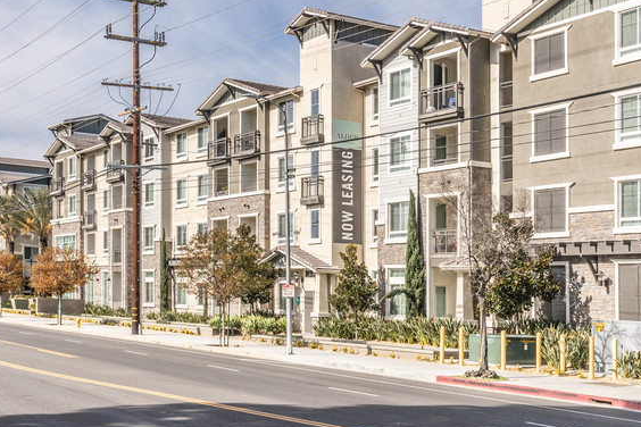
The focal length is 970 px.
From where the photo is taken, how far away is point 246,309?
5456 cm

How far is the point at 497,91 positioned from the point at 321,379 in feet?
56.5

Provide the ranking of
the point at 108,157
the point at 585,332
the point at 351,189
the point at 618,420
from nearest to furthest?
the point at 618,420 → the point at 585,332 → the point at 351,189 → the point at 108,157

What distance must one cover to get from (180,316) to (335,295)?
17357mm

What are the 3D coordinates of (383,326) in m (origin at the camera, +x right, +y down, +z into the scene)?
(2.61, 4.64, 39.90)

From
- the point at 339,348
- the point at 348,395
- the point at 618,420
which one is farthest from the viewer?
the point at 339,348

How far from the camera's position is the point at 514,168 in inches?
1478

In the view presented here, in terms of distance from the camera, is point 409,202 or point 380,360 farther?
point 409,202

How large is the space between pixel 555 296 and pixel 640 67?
8887mm

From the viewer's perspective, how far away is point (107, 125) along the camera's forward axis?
2780 inches

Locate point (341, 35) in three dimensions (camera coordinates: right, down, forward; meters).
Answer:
(1.06, -8.98, 48.55)

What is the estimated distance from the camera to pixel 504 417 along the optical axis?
61.3 ft

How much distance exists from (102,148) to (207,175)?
16433mm

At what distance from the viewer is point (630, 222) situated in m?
32.2

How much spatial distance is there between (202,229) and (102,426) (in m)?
41.7

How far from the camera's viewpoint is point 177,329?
5177cm

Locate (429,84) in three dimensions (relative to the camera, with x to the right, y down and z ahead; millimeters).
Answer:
(4685, -5581, 41364)

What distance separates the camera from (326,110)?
4796 centimetres

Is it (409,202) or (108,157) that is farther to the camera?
(108,157)

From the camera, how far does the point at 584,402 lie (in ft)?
74.6

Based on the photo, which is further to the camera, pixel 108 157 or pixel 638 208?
pixel 108 157

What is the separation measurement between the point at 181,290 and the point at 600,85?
1425 inches

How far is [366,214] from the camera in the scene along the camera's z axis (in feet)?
155
